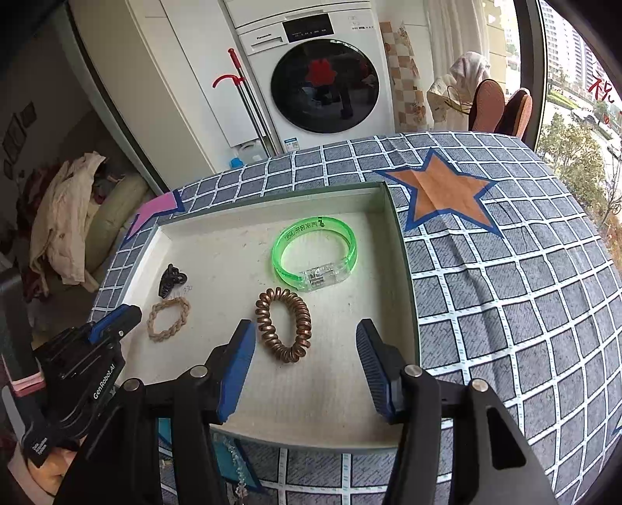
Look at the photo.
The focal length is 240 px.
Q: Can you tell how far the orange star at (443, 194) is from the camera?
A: Looks like 221 mm.
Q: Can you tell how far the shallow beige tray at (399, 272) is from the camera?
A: Looks like 162 mm.
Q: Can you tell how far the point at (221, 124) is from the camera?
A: Looks like 1013 mm.
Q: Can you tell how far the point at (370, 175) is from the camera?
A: Looks like 267 mm.
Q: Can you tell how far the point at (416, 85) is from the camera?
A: Looks like 842 mm.
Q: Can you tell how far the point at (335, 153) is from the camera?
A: Looks like 311 mm.
